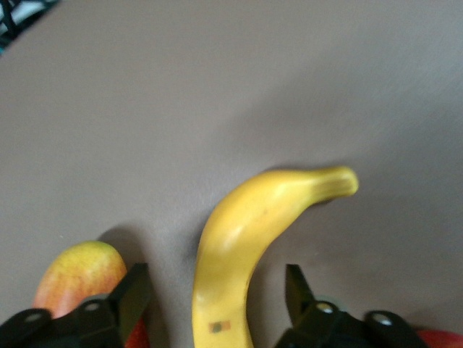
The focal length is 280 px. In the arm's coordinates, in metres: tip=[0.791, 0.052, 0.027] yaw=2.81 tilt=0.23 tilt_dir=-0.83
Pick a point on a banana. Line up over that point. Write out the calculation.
Banana: at (239, 254)
Going straight down, the gripper lands at: (216, 283)
Error right in the picture ≈ 0.017 m
Error up in the picture ≈ 0.019 m
Picture right, in the arm's axes = (cos(yaw), sin(yaw)) = (cos(2.81), sin(2.81)) = (-0.946, 0.326)
Picture up, in the arm's axes = (-sin(yaw), cos(yaw)) = (-0.326, -0.946)
Move = error right × picture right + error up × picture up = 0.017 × (-0.946, 0.326) + 0.019 × (-0.326, -0.946) = (-0.022, -0.012) m
Goal = tip + move = (0.791, 0.052) + (-0.022, -0.012) = (0.769, 0.040) m
Length of the move = √((-0.022)² + (-0.012)²) = 0.025 m
Already lined up (within 0.02 m)? 0.025 ≥ 0.02, so no
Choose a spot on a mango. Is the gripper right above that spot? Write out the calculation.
Mango: at (79, 278)
Going straight down, the gripper lands at: (216, 283)
Error right in the picture ≈ -0.077 m
Error up in the picture ≈ 0.004 m
Picture right, in the arm's axes = (cos(yaw), sin(yaw)) = (cos(2.81), sin(2.81)) = (-0.946, 0.326)
Picture up, in the arm's axes = (-sin(yaw), cos(yaw)) = (-0.326, -0.946)
Move = error right × picture right + error up × picture up = -0.077 × (-0.946, 0.326) + 0.004 × (-0.326, -0.946) = (0.072, -0.029) m
Goal = tip + move = (0.791, 0.052) + (0.072, -0.029) = (0.863, 0.023) m
Length of the move = √(0.072² + (-0.029)²) = 0.078 m
Lined up (within 0.02 m)? 0.078 ≥ 0.02, so no
